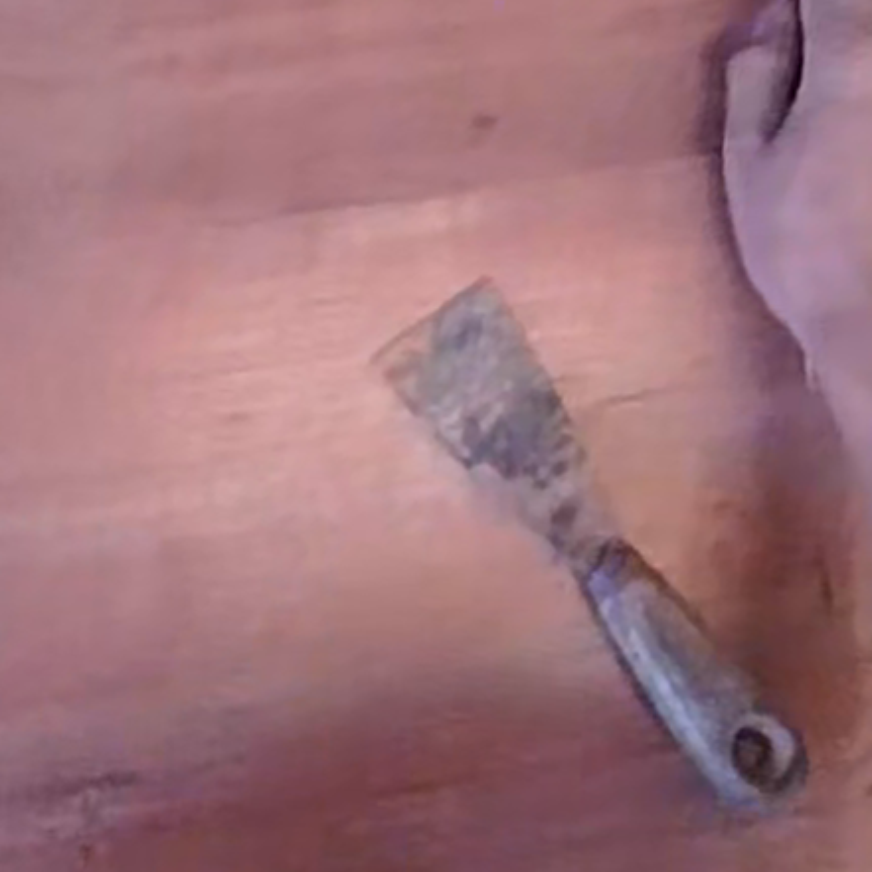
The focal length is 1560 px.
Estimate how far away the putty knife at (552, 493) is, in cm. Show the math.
Opposite edges: (431, 311), (764, 805)
Actual size across the view ~ 18.2 cm
Size in pixels = sqrt((764 - 431)**2 + (805 - 311)**2) = 596 px
Depth = focal length * actual size / size in pixels = 1560 * 18.2 / 596 = 47.6 cm
